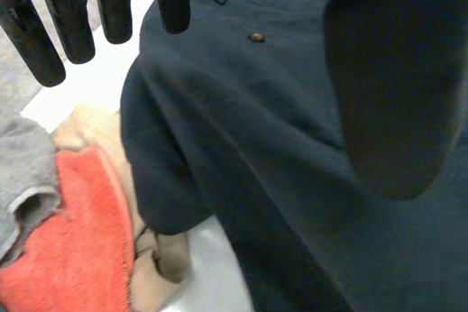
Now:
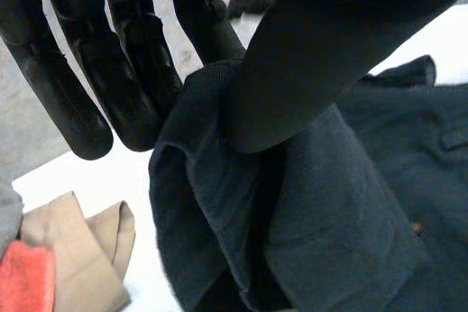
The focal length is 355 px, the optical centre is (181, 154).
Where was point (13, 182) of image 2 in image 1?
[21, 113]
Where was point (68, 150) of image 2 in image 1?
hidden
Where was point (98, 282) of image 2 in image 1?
hidden
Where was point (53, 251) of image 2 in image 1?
[100, 145]
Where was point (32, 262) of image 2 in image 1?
[86, 160]
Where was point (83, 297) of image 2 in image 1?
hidden
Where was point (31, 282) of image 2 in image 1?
[93, 176]
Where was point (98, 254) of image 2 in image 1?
hidden
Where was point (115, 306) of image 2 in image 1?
hidden
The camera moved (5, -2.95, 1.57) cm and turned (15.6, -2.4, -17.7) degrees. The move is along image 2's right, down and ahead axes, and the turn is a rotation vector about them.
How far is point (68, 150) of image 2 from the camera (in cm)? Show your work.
In image 1: hidden, so can't triangulate
Depth ≈ 71.1 cm
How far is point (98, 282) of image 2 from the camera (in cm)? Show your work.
In image 1: hidden, so can't triangulate
Depth ≈ 32.4 cm
